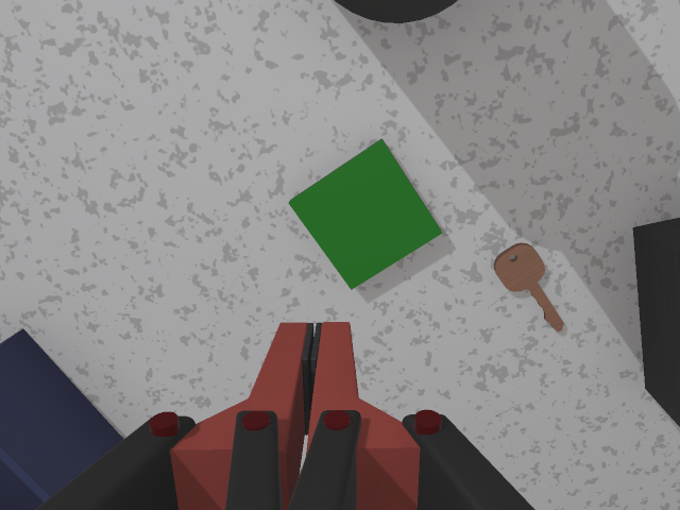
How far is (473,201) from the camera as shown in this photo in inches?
10.37

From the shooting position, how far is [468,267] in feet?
0.90

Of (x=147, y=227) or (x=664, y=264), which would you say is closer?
(x=664, y=264)

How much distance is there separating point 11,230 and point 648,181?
31.3 centimetres

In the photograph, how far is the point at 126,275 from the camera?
283 mm

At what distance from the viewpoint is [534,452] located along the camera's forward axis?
12.09 inches

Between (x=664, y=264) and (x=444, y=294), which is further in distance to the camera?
(x=444, y=294)

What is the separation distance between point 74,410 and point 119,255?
0.09 metres

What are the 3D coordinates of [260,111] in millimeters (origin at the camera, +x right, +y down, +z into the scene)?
(-36, -67, 255)

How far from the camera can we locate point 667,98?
24.4 cm

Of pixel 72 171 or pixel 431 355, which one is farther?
pixel 431 355

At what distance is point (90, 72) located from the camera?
25.3 centimetres

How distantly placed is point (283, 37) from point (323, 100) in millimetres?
32

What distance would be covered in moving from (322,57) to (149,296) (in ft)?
0.49

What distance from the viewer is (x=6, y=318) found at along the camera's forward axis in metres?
0.29

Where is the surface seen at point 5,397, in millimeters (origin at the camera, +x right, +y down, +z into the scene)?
(-156, 67, 264)

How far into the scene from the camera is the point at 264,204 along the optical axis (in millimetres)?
268
